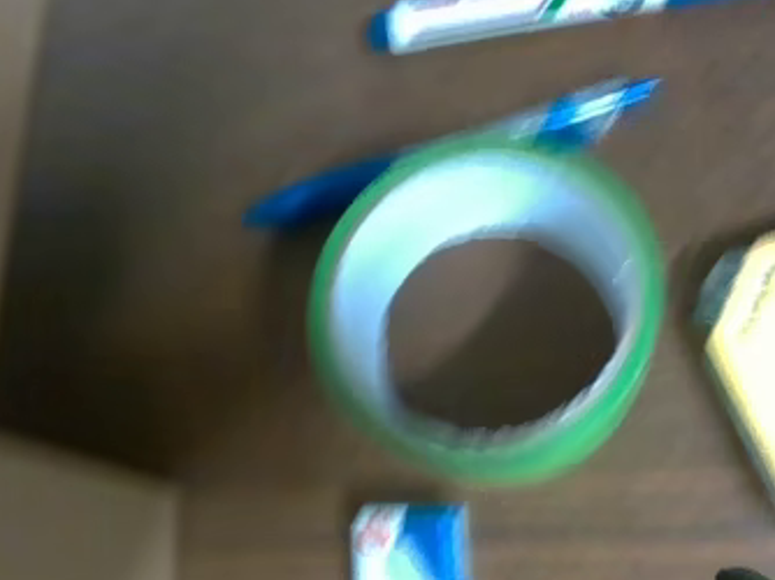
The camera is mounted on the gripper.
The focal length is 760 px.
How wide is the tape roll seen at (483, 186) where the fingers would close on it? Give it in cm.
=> 9.0cm
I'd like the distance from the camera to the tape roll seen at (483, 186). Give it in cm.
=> 22.0cm
